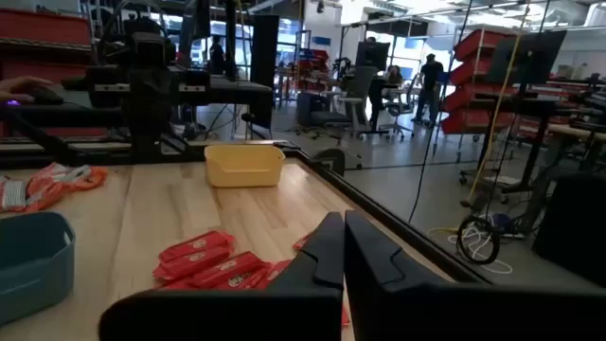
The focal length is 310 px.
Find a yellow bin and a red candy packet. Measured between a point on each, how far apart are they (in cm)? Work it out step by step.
Yellow bin: pixel (242, 165), depth ≈ 60.4 cm
Red candy packet: pixel (213, 240), depth ≈ 40.2 cm
Gap across the image ≈ 10.2 cm
Depth gap = 60.4 − 40.2 = 20.2 cm
Distance = √(gap across the image² + depth gap²) = √(10.2² + 20.2²) = 22.6 cm
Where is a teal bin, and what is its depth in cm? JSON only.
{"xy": [36, 233], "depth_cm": 33.4}
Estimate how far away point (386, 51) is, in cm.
407.4
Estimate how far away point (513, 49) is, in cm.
223.4
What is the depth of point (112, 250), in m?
0.37
